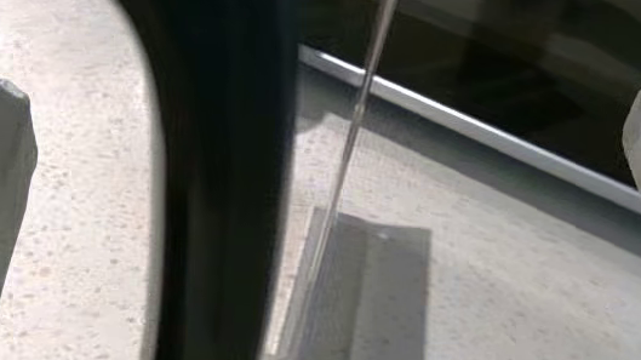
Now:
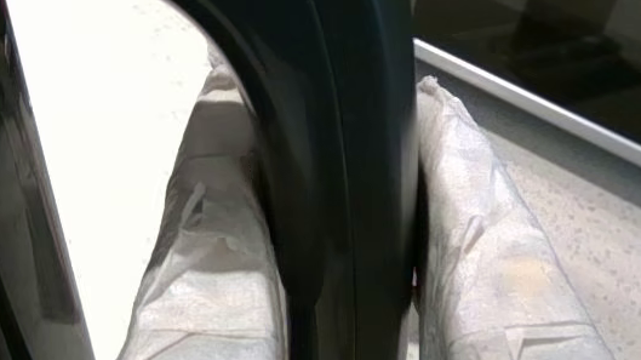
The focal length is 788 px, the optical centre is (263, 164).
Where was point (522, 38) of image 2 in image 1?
[467, 71]
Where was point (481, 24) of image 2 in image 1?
[427, 57]
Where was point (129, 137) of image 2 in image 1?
[56, 187]
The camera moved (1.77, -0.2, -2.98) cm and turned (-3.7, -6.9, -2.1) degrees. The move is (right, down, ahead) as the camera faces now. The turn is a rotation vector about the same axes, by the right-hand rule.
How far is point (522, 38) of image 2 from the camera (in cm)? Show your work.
In image 1: (467, 71)
Lens distortion: small
Without the rotation = (467, 71) rotated by (3.7, 6.9, 2.1) degrees = (579, 24)
Shift in x = 579 − 522 = 57 px
Pixels from centre = 579 − 263 = 316 px
Depth = (focal length × move right − pixels from centre × move ahead) ÷ shift = (788 × 1.77 − 316 × (-2.98)) ÷ 57 = (1394.76 − (-941.68)) ÷ 57 = 2336.44 ÷ 57 = 41.0 cm
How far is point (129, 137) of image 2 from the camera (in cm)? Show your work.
In image 1: (56, 187)
Lens distortion: small
Without the rotation = (56, 187) rotated by (3.7, 6.9, 2.1) degrees = (155, 130)
Shift in x = 155 − 129 = 26 px
Pixels from centre = 155 − 263 = -108 px
Depth = (focal length × move right − pixels from centre × move ahead) ÷ shift = (788 × 1.77 − (-108) × (-2.98)) ÷ 26 = (1394.76 − 321.84) ÷ 26 = 1072.92 ÷ 26 = 41.3 cm
